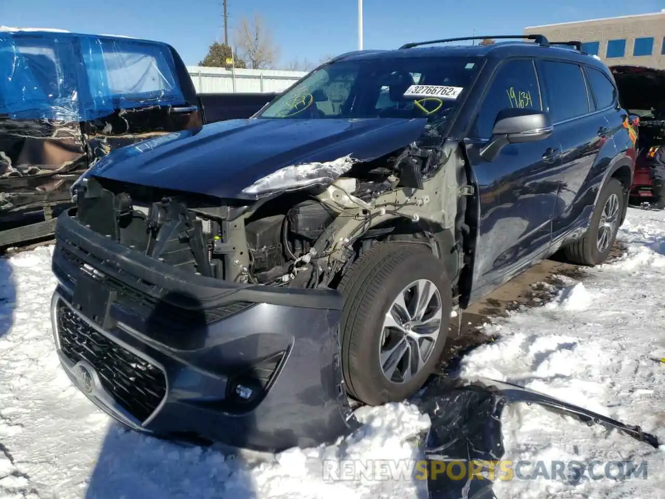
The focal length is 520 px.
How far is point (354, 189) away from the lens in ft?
7.91

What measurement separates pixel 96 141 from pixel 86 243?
336cm

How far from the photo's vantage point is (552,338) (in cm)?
342

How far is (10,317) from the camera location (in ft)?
12.3

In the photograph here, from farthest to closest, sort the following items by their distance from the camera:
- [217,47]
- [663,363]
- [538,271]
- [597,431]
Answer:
[217,47]
[538,271]
[663,363]
[597,431]

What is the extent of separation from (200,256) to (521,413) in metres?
1.74

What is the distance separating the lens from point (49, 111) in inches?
206

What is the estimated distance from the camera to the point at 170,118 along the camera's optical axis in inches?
247

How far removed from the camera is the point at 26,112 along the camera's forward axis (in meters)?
5.09

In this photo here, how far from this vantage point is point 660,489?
7.14 feet

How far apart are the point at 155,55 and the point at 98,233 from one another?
469 centimetres

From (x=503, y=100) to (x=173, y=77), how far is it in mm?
4708

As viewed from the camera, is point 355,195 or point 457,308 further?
point 457,308

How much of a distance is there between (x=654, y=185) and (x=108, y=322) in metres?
8.01

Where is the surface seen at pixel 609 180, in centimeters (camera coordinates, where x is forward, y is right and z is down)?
(477, 255, -64)

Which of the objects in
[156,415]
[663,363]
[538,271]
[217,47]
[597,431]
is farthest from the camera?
[217,47]

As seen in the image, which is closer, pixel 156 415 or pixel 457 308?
pixel 156 415

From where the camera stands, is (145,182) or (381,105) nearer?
(145,182)

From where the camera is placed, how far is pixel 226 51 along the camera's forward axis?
41.8m

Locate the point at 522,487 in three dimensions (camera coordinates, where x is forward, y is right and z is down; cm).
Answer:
(216, 79, 100)

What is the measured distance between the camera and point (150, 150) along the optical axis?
277 centimetres

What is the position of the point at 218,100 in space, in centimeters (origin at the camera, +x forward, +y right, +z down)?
(903, -198, -260)

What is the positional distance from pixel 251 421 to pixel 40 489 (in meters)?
0.99
